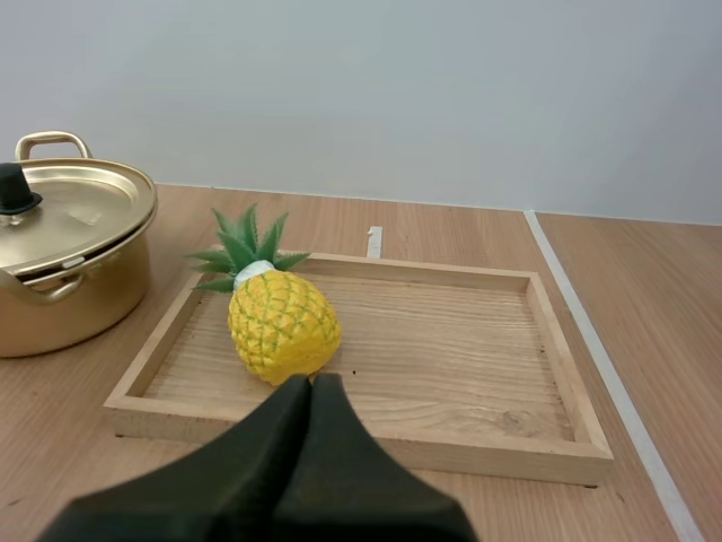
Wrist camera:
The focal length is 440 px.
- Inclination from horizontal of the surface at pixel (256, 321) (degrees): 41
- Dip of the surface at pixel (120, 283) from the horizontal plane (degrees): 76
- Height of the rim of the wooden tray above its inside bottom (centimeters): 1.6
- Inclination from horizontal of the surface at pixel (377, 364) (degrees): 0
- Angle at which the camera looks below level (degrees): 36
